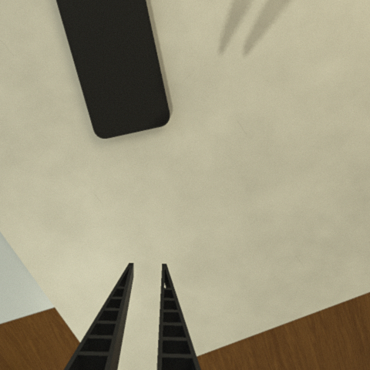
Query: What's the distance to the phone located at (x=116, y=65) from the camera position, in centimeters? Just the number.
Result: 27.1
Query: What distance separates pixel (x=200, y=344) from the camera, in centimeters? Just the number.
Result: 37.5
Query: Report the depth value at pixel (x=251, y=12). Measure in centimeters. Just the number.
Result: 27.0
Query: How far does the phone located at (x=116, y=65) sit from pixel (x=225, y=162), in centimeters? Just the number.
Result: 13.2
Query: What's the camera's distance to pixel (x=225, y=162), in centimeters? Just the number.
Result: 30.9
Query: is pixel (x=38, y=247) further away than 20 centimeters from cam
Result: yes
